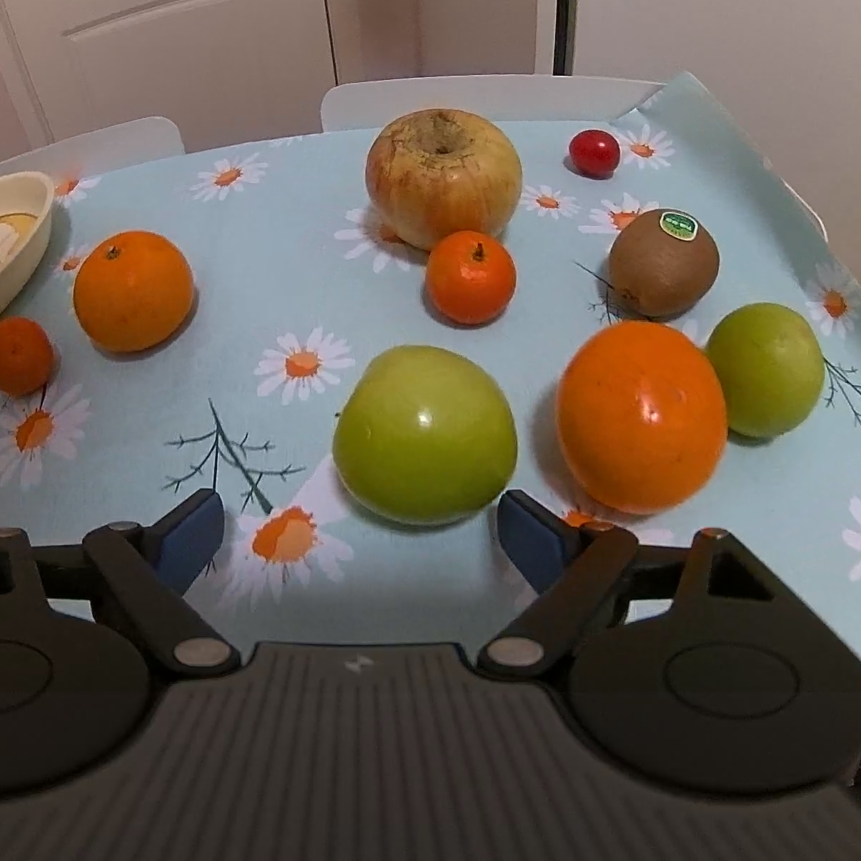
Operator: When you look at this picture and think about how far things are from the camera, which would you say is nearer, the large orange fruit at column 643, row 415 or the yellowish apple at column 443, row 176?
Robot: The closer one is the large orange fruit.
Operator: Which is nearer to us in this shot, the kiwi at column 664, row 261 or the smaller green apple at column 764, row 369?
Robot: The smaller green apple, I think.
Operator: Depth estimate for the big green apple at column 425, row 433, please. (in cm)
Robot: Close to 14.2 cm.
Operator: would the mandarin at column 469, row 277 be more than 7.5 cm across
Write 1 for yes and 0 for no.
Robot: 0
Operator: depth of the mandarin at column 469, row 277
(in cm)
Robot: Around 20.7 cm.
